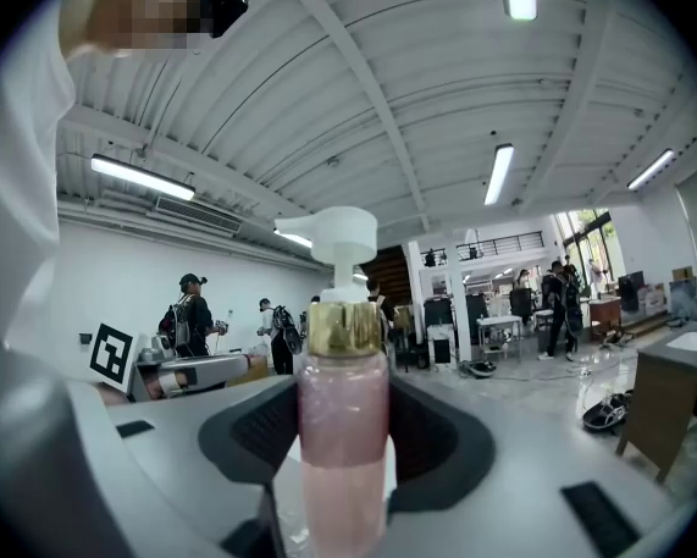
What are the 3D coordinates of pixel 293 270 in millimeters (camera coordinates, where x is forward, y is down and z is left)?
(4571, -221, 1399)

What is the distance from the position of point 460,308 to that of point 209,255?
4.74 meters

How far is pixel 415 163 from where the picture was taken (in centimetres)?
195.7

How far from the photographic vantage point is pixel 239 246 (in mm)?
2923

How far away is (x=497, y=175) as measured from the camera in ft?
5.32

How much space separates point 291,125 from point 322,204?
4.604ft

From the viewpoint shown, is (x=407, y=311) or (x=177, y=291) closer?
(x=177, y=291)

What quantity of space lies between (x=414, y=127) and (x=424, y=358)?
12.071 ft

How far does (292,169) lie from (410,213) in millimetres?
2115

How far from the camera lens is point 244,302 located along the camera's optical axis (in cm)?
331.8

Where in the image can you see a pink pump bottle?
(341, 424)

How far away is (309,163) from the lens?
185.8 centimetres

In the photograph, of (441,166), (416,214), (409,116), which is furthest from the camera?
(416,214)

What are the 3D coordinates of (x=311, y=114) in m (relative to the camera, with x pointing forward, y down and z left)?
(1.276, -1.435, 0.318)

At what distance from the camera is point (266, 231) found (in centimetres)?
330.1

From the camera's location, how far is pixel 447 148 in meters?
1.69

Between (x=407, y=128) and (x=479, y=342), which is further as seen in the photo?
(x=479, y=342)

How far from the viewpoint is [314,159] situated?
1815 mm
